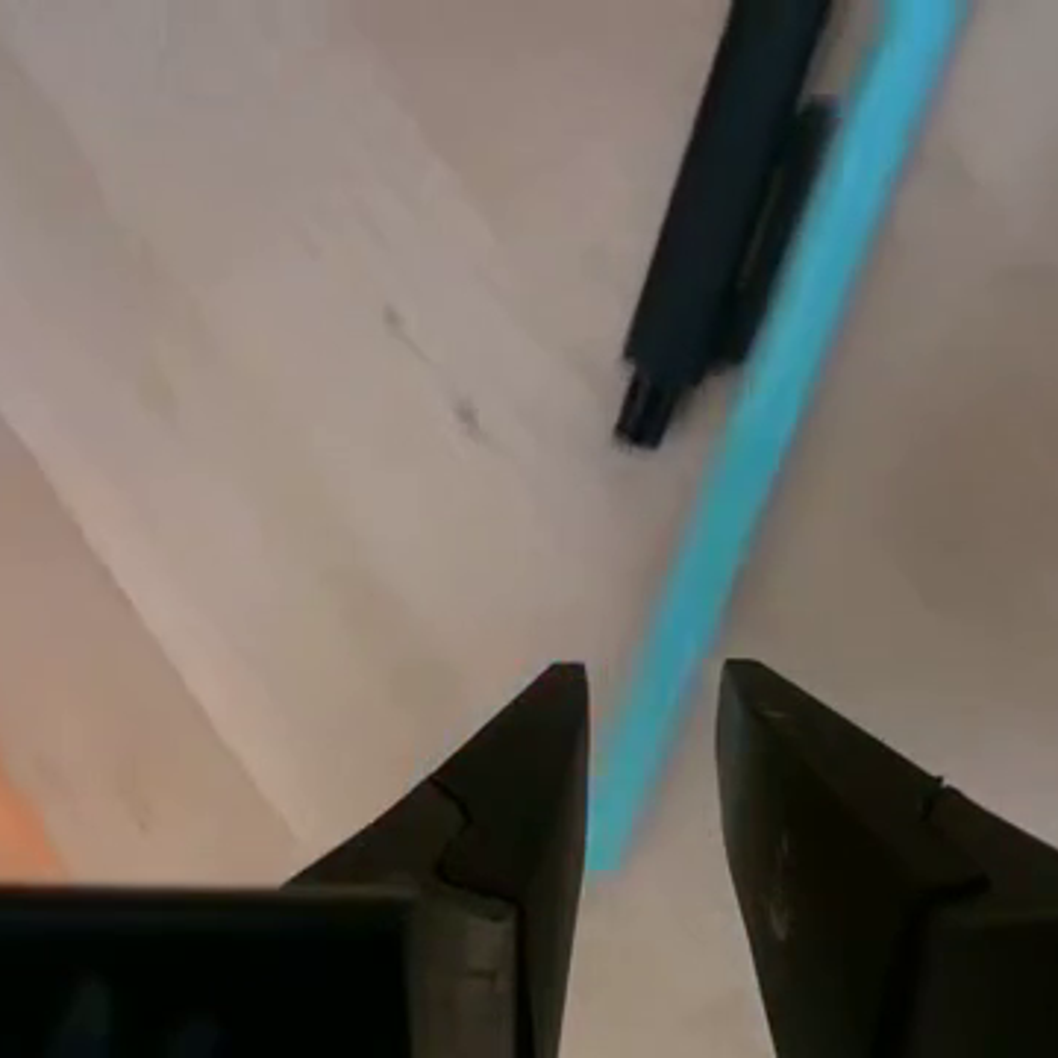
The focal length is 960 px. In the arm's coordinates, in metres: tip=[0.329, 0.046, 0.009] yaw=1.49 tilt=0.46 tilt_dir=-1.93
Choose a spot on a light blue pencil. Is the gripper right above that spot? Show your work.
Light blue pencil: pixel (897, 77)
Spot straight below the gripper: (694, 666)
Offset right in the picture ~ 0.021 m
Offset up in the picture ~ 0.067 m
Picture right, in the arm's axes = (cos(yaw), sin(yaw)) = (cos(1.49), sin(1.49)) = (0.081, 0.997)
Picture up, in the arm's axes = (-sin(yaw), cos(yaw)) = (-0.997, 0.081)
Move = offset right * picture right + offset up * picture up = 0.021 * (0.081, 0.997) + 0.067 * (-0.997, 0.081) = (-0.065, 0.026) m
Goal = tip + move = (0.329, 0.046) + (-0.065, 0.026) = (0.264, 0.072) m
Distance to move = sqrt((-0.065)**2 + 0.026**2) = 0.070 m
Lined up (within 0.02 m)? 0.070 >= 0.02, so no
